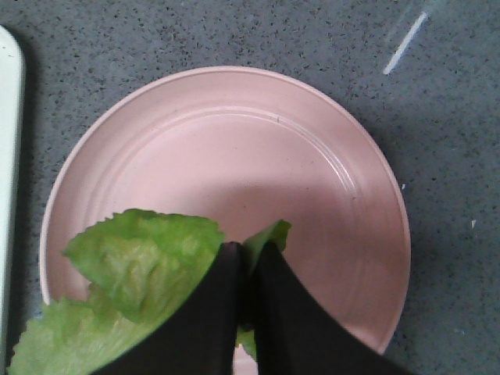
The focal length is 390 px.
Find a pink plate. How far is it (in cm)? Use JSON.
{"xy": [244, 148], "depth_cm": 24.3}
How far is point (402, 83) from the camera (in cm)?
26.3
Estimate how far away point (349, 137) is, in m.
0.230
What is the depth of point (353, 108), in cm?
25.6
